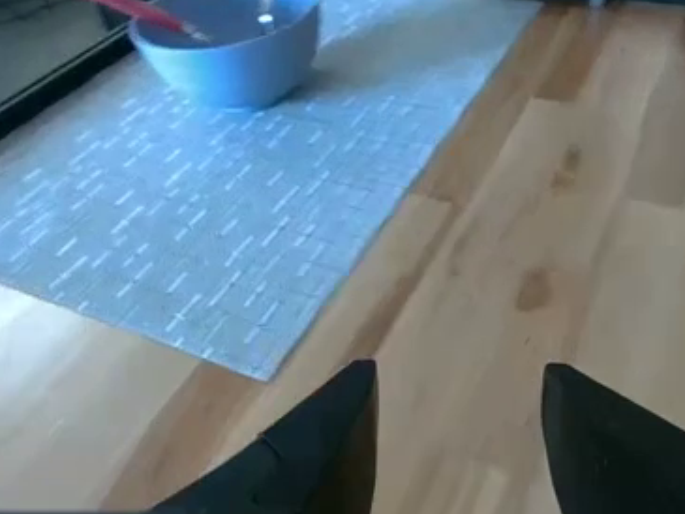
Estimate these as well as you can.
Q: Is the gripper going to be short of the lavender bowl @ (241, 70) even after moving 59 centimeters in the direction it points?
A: no
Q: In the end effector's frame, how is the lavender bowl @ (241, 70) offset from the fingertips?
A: It's 141 millimeters to the left, 57 millimeters up and 387 millimeters forward in the gripper's frame.
